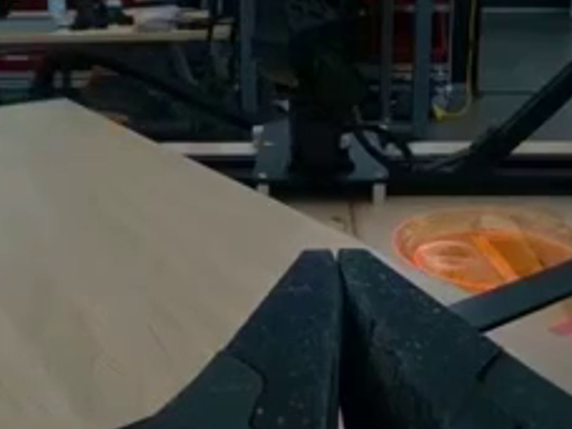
the depth at the point at (194, 357)? Tell me briefly.
=> Its depth is about 8.3 inches.
If I'm looking through this camera, how far away is the point at (455, 181)? Tell me briefly.
=> Somewhere near 29.9 inches.
which is nearer, the point at (134, 31) or the point at (38, 204)
Tell me briefly.
=> Going with the point at (38, 204).
Which has the larger distance to the camera, the point at (104, 334) or the point at (124, 217)? Tell me briefly.
=> The point at (124, 217) is the farther one.
If you measured straight from the point at (194, 357) to the point at (104, 334) with a ruler, what would you get? Tell me briefly.
=> ~1.1 inches
Please compute the straight-line distance between the point at (38, 204) and the point at (455, 181). Tell me briefly.
=> Approximately 20.1 inches.
how far is the point at (126, 400) from the point at (124, 217) in real life
Tell me briefly.
=> Around 4.7 inches.
